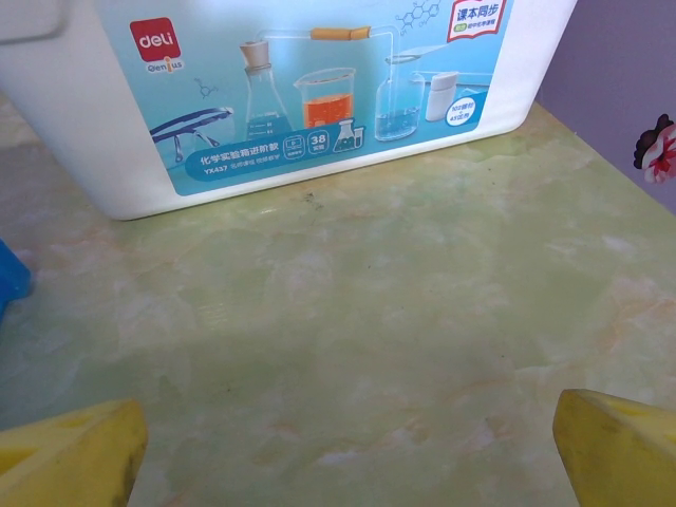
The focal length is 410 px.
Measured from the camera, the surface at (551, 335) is 18 centimetres away.
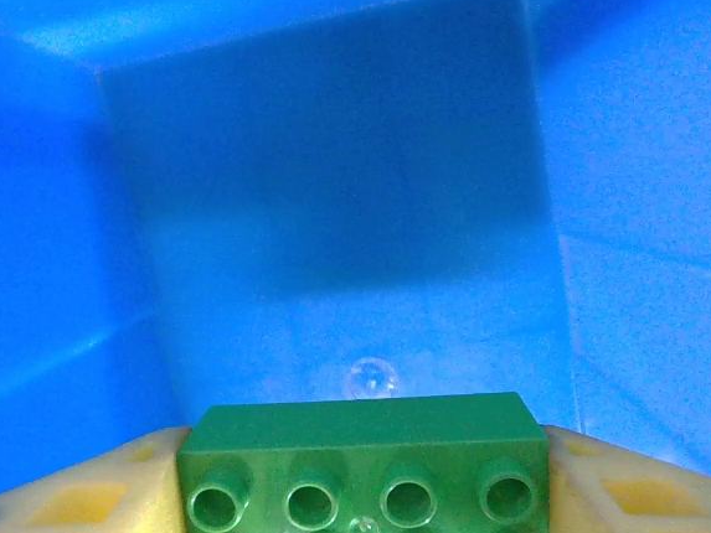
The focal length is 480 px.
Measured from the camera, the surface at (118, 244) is 14 centimetres away.
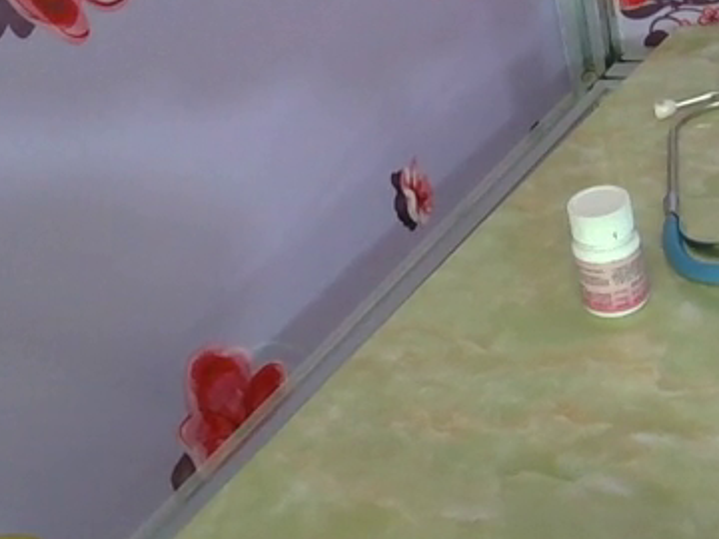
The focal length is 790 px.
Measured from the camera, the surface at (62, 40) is 33 centimetres away.
